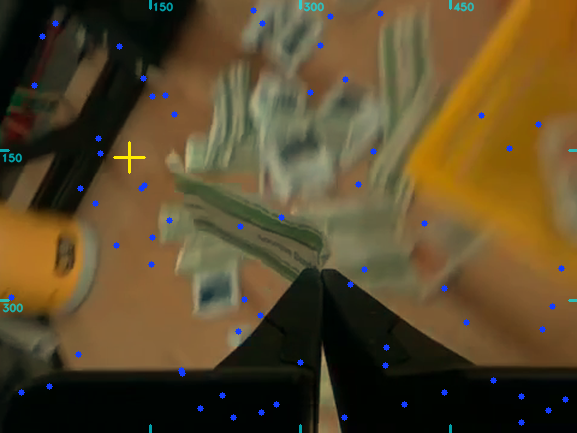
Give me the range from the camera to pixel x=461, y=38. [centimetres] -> 24.7
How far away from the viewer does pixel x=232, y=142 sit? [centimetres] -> 33.9
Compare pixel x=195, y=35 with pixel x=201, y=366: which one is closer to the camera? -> pixel x=201, y=366
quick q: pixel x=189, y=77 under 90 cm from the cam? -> Yes.
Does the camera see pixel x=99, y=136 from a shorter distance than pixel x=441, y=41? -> No.
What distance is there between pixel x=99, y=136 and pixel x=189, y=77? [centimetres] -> 14.0
